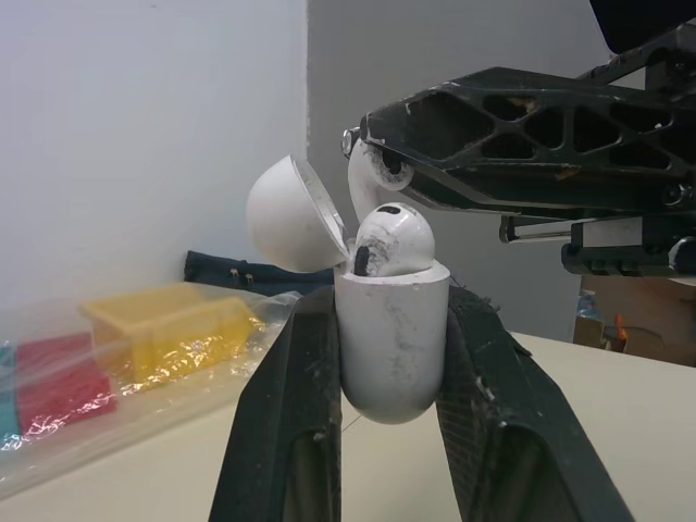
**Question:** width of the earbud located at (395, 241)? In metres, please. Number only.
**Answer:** 0.013

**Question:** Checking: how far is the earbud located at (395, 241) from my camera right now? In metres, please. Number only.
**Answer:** 0.070

